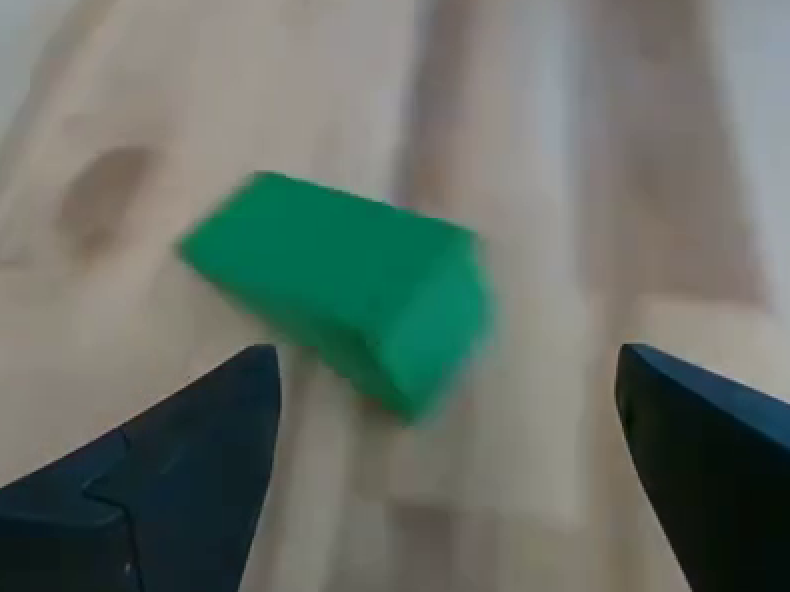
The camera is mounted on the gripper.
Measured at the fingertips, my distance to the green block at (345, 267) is 2.8 cm.
